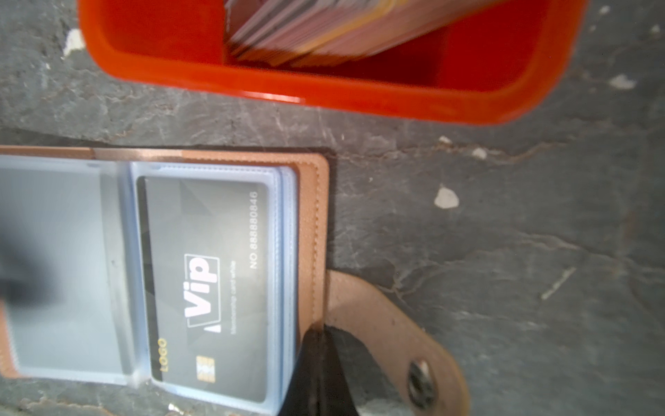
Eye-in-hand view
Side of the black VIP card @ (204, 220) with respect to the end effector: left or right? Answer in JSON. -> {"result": "left"}
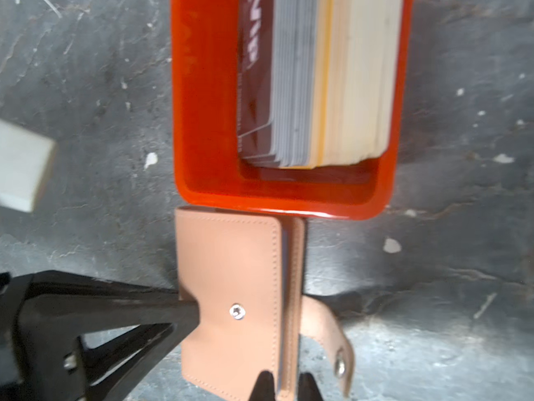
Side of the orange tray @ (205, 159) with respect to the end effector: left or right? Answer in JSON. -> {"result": "left"}
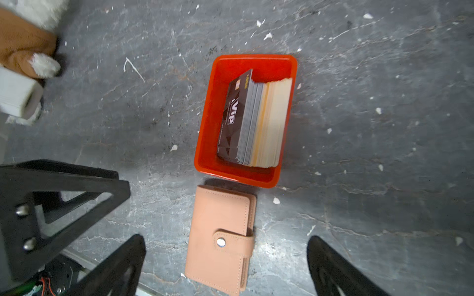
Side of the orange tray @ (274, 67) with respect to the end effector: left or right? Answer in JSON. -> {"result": "right"}
